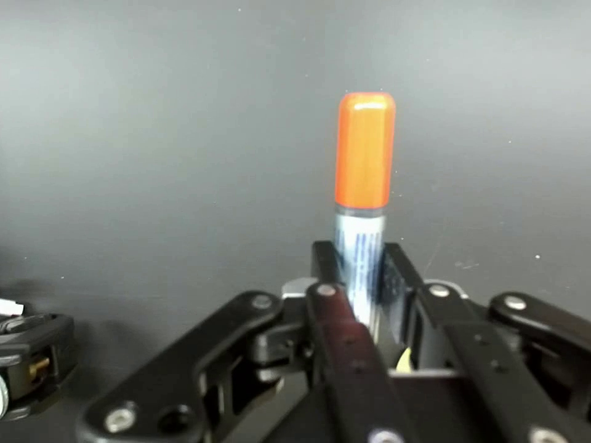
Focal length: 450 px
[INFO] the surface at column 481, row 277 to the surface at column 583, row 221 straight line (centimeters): 8
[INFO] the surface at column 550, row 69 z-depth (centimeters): 33
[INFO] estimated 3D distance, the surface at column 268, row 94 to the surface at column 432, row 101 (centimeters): 12
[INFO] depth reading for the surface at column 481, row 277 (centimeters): 34
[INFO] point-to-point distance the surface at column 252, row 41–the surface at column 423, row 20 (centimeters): 12
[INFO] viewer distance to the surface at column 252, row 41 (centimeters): 33
